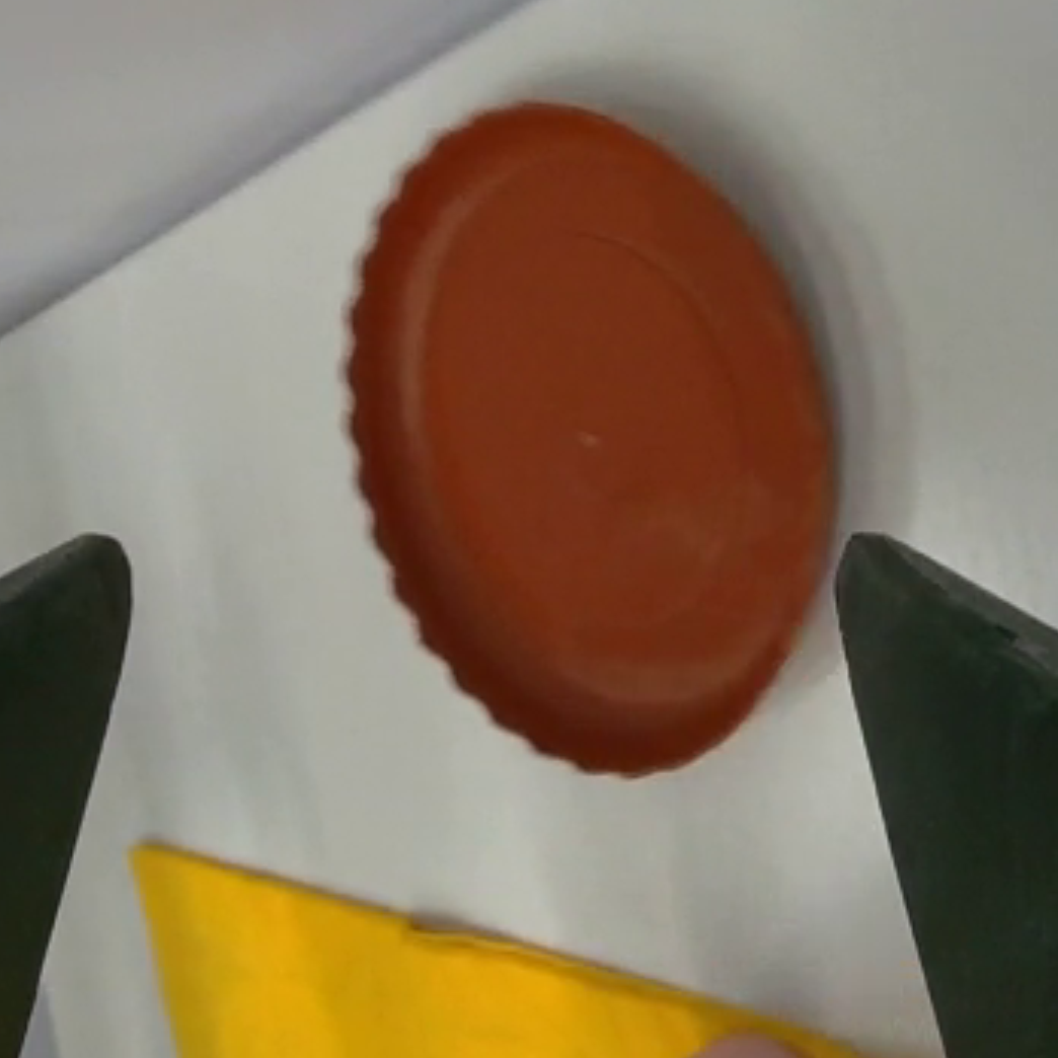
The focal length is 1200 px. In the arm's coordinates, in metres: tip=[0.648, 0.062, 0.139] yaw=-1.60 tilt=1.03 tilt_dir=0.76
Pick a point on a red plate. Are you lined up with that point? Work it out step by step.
Red plate: at (594, 442)
Where the gripper would land, going straight down: (957, 415)
Error right in the picture ≈ -0.096 m
Error up in the picture ≈ -0.025 m
Picture right, in the arm's axes = (cos(yaw), sin(yaw)) = (cos(-1.60), sin(-1.60)) = (-0.029, -1.000)
Picture up, in the arm's axes = (-sin(yaw), cos(yaw)) = (1.000, -0.029)
Move = error right × picture right + error up × picture up = -0.096 × (-0.029, -1.000) + (-0.025) × (1.000, -0.029) = (-0.022, 0.097) m
Goal = tip + move = (0.648, 0.062) + (-0.022, 0.097) = (0.626, 0.159) m
Length of the move = √((-0.022)² + 0.097²) = 0.099 m
Lined up (within 0.02 m)? 0.099 ≥ 0.02, so no
